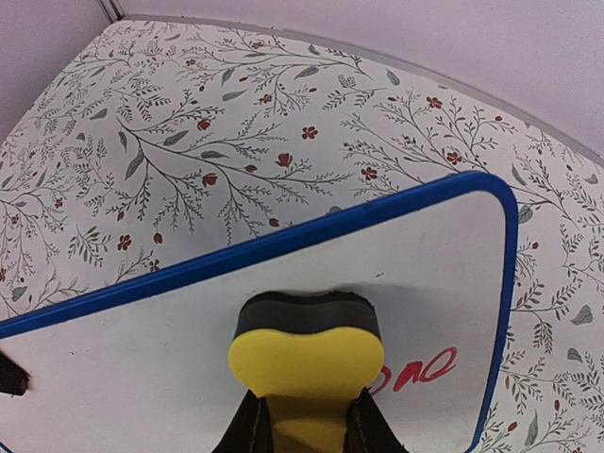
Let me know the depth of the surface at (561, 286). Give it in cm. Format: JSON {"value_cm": 23.0}
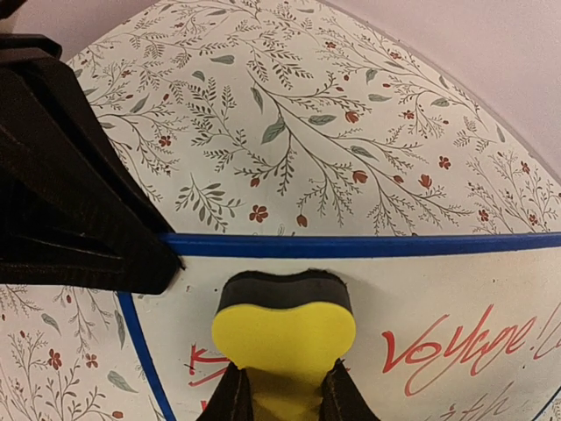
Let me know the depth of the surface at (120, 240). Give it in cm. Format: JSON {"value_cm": 7.3}
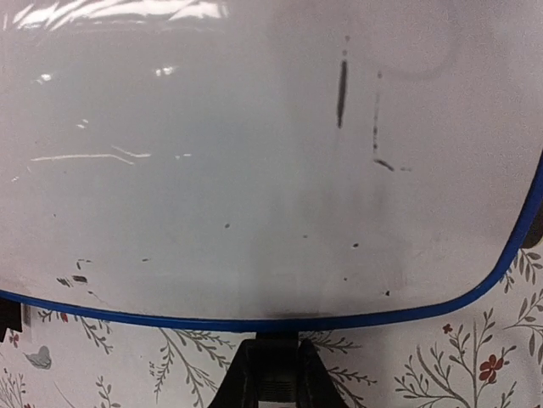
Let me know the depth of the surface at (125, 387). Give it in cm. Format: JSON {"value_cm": 10.1}
